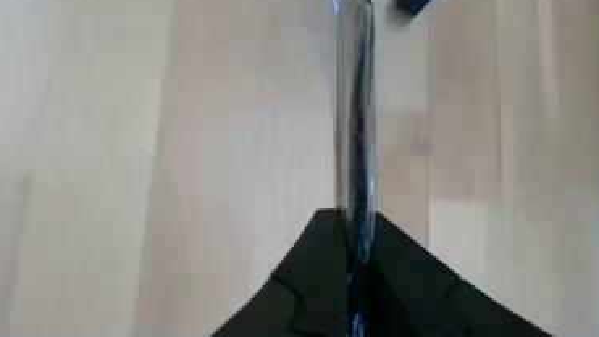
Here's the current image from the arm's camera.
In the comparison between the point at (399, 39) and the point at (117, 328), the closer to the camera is the point at (117, 328).
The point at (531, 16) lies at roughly 32.1 centimetres from the camera.
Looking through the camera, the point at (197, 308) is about 22.8 centimetres away.
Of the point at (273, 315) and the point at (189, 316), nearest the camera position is the point at (273, 315).
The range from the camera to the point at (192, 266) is 22.9 centimetres.
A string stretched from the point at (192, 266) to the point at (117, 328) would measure 3.8 centimetres.
